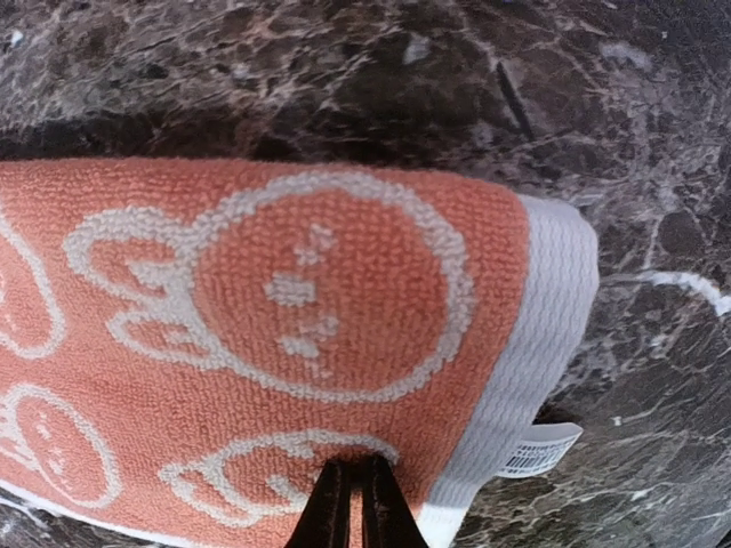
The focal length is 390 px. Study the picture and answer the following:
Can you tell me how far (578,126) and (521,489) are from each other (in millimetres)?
105

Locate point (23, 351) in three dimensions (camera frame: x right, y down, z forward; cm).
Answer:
(-8.7, 2.0, 7.6)

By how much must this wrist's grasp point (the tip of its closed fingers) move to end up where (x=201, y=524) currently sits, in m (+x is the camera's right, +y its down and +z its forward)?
(-0.048, 0.026, 0.005)

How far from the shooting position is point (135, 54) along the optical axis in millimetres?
62

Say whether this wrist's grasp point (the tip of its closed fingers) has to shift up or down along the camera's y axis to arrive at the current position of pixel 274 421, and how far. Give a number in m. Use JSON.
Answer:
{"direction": "up", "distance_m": 0.020}

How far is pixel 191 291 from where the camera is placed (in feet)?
0.21

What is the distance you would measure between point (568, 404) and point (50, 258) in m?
0.13

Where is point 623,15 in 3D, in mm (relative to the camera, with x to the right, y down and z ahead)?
(58, -56, 58)

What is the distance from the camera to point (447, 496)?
9.3 centimetres

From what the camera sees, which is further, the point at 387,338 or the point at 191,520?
the point at 191,520

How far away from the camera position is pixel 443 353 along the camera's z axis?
0.07m

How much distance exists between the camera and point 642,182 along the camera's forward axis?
0.233 feet

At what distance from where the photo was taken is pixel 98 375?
0.08 meters

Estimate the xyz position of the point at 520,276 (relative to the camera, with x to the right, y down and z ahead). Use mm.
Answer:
(28, 0, 63)

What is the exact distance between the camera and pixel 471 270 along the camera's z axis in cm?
6.3

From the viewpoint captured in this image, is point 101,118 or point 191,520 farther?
point 191,520

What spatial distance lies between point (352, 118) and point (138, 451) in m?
0.10

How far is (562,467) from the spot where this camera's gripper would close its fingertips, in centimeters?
6.6

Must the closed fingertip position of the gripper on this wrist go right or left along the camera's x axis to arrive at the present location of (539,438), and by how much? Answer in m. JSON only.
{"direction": "right", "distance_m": 0.049}

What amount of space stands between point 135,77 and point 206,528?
0.408 ft

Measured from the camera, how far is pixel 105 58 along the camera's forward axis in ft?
0.20

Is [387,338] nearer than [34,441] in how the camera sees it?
Yes

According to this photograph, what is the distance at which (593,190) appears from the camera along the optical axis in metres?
0.07

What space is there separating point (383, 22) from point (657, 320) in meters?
0.10

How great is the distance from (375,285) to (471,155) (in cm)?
3.2
